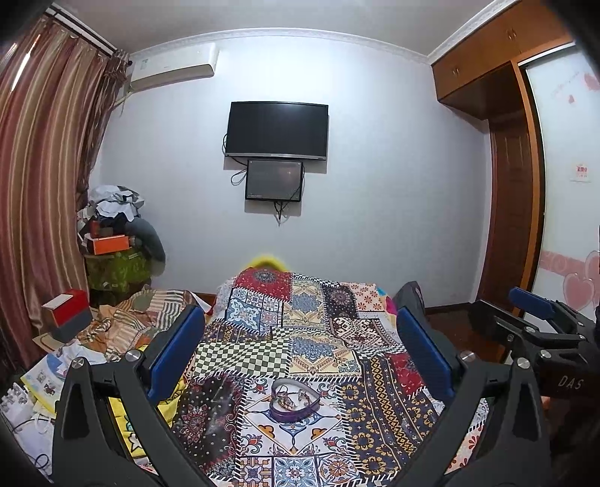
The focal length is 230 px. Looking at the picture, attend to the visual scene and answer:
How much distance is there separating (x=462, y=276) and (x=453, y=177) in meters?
0.97

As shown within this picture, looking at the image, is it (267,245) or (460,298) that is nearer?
(267,245)

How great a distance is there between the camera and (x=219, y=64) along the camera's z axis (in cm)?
140.7

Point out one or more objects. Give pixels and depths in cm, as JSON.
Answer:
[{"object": "purple heart-shaped tray", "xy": [296, 399], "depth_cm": 36.7}, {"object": "television", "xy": [276, 130], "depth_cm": 148.7}, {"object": "bed", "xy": [300, 356], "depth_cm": 51.1}]

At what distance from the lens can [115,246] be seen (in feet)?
3.85

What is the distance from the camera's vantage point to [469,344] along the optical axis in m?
1.36

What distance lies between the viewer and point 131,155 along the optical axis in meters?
1.48

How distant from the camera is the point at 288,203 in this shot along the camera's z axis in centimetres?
164.7

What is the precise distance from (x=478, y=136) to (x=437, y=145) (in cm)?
65.3

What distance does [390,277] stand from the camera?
5.884 feet

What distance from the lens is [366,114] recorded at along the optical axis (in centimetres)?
155.4

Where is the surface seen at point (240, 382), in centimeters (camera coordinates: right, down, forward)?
(-13.1, 30.6, 41.9)

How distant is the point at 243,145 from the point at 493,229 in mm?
2322

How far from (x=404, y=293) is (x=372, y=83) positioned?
1746 mm

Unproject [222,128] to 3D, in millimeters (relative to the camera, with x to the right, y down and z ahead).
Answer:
(-587, -849, 1518)

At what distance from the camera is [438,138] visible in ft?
5.28

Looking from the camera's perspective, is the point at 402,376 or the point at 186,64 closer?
the point at 402,376

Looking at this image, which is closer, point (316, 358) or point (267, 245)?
point (316, 358)
